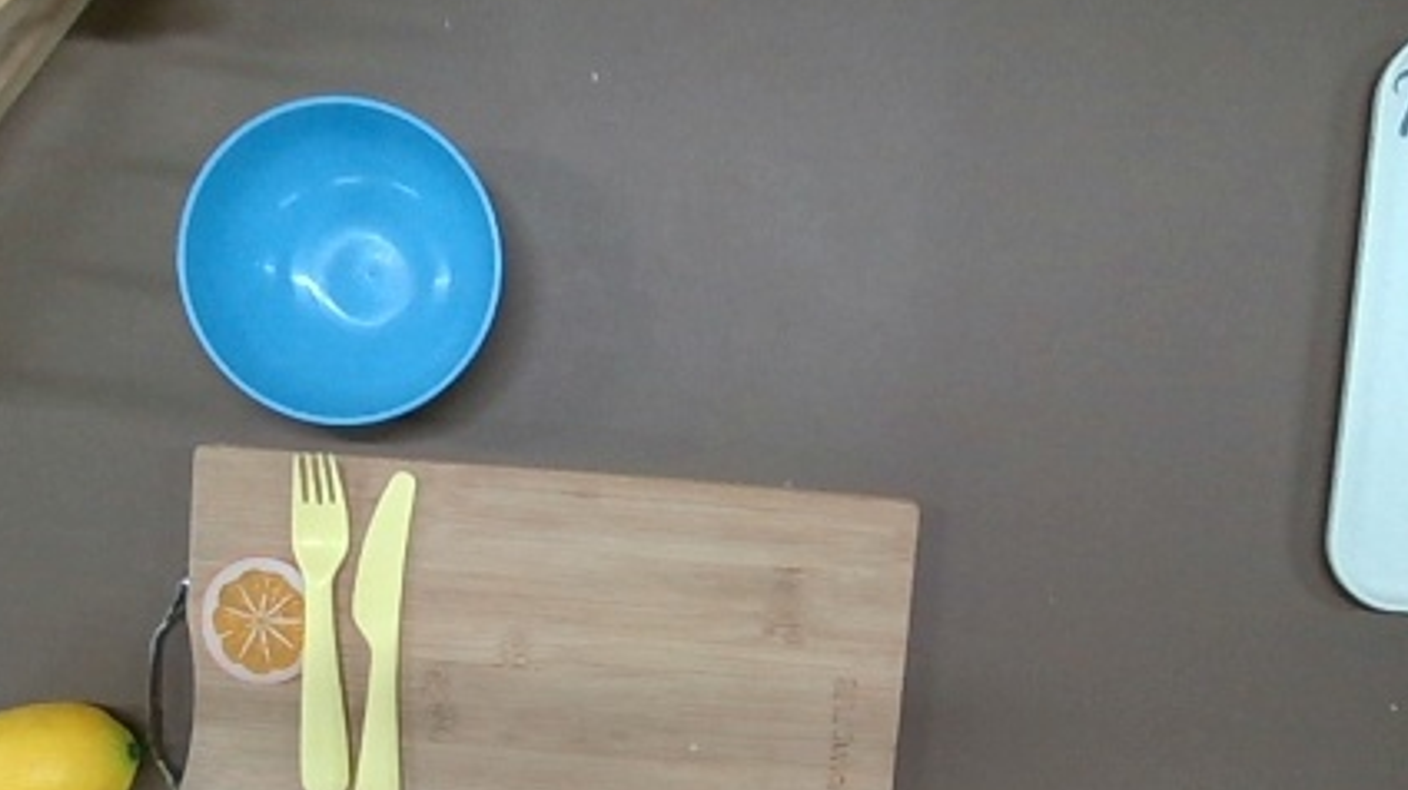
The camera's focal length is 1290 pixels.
Q1. If the robot picked up the orange at 257,595, would it need to carry it left or right to reach the wooden cutting board at 649,665?
A1. right

Q2. So the gripper opens to 2cm. Is the orange at 257,595 too wide for it?
A2. yes

